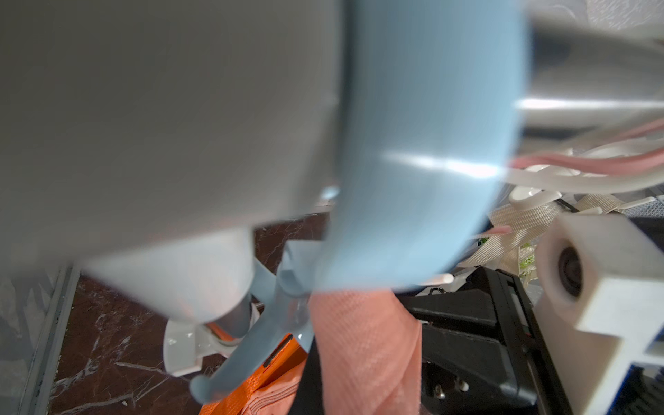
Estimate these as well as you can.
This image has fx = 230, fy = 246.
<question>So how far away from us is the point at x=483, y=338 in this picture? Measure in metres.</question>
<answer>0.118</answer>
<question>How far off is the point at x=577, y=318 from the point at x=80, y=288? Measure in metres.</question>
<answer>0.666</answer>
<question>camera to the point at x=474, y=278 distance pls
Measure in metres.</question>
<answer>0.160</answer>
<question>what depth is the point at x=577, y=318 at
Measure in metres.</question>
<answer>0.083</answer>
